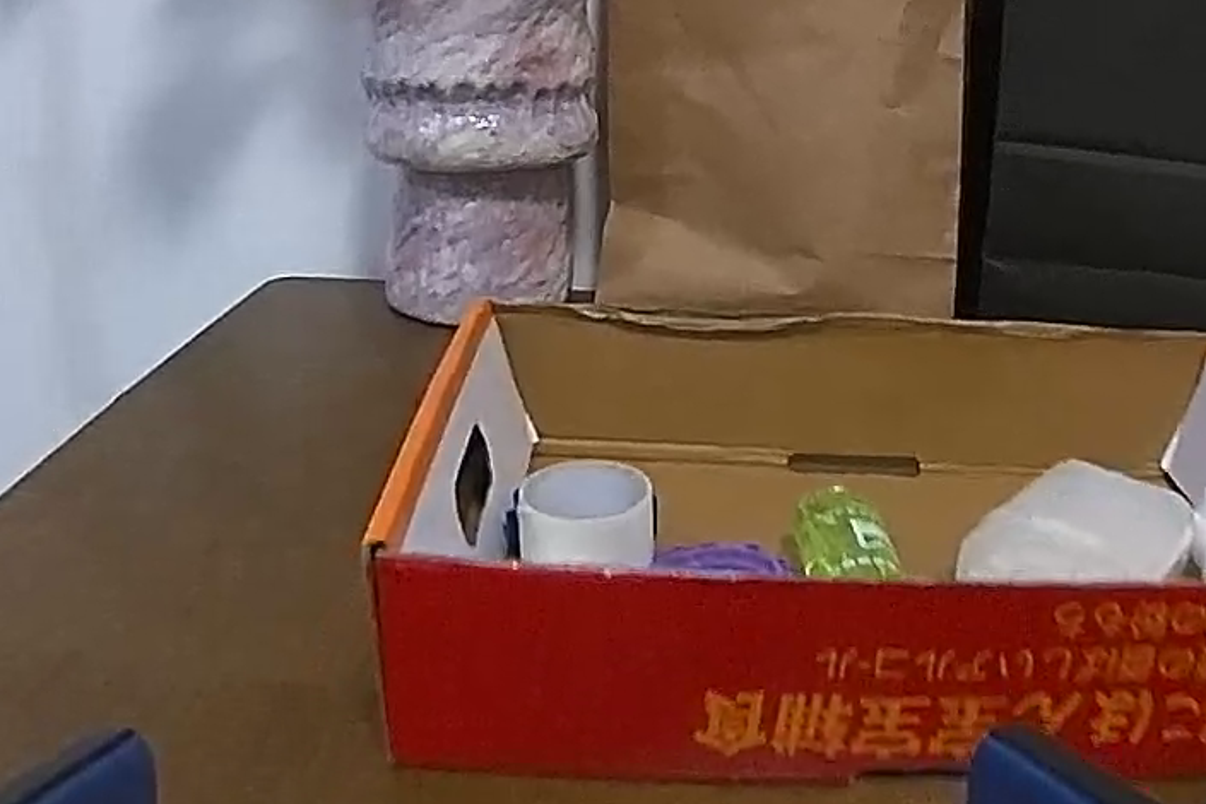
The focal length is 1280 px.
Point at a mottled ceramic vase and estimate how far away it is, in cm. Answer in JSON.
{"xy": [484, 19], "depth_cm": 65.5}
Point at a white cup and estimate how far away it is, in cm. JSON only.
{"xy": [579, 512], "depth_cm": 44.7}
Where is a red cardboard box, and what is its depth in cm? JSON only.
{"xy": [608, 674], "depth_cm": 34.1}
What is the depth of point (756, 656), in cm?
33.4
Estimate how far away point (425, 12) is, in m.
0.657
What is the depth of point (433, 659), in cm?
34.3
